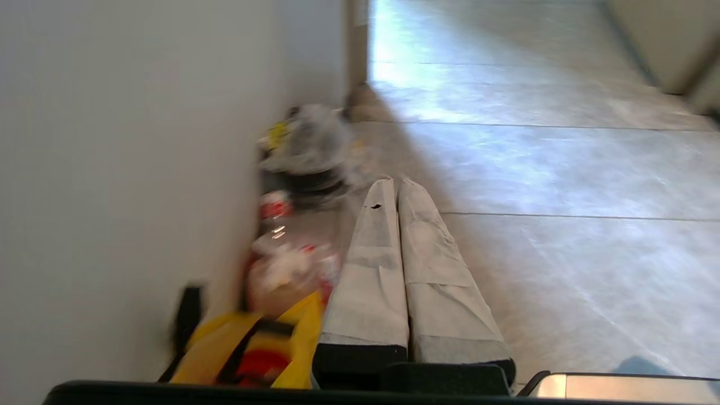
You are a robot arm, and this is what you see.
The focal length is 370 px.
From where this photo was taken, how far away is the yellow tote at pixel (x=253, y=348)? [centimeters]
Its depth is about 53.1 cm.

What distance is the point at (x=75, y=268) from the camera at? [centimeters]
The camera is 32.8 cm from the point at (x=75, y=268).

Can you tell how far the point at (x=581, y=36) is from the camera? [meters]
About 1.596 m.

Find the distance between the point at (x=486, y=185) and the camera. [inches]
About 40.3 in from the camera.

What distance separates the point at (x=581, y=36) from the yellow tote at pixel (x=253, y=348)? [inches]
Close to 72.2 in.

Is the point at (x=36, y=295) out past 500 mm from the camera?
no

